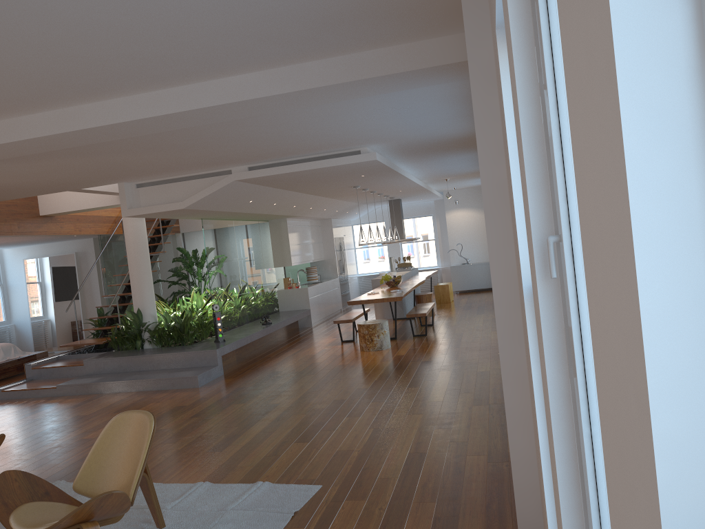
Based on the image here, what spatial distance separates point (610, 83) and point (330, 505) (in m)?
3.71

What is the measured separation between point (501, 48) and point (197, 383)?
6363mm

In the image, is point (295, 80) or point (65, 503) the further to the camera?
point (295, 80)

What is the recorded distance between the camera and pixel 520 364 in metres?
3.01

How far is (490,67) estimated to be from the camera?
2.96m

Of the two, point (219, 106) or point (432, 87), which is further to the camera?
point (432, 87)

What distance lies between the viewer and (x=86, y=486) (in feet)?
11.5

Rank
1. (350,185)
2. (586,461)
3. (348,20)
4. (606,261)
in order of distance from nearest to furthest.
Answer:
(606,261), (586,461), (348,20), (350,185)

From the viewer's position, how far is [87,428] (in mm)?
6292

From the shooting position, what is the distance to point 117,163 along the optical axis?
6.46m

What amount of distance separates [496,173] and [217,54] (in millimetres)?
1858

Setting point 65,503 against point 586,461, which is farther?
point 65,503

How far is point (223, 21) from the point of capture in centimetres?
317

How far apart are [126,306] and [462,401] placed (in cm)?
687

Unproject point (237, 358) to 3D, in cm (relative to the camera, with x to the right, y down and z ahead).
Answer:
(-181, 147, 956)

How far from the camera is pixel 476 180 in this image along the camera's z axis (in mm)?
13991

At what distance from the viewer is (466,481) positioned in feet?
12.7

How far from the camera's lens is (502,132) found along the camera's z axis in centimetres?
283

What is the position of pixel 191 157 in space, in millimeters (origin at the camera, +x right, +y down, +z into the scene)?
(-1743, -1156, 6590)

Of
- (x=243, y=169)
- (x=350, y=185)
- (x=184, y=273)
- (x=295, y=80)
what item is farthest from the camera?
(x=184, y=273)

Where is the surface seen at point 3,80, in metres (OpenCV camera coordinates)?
(-2.11, -1.11, 3.69)

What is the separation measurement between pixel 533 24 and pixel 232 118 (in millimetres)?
3528

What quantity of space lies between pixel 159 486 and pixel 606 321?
14.6 ft
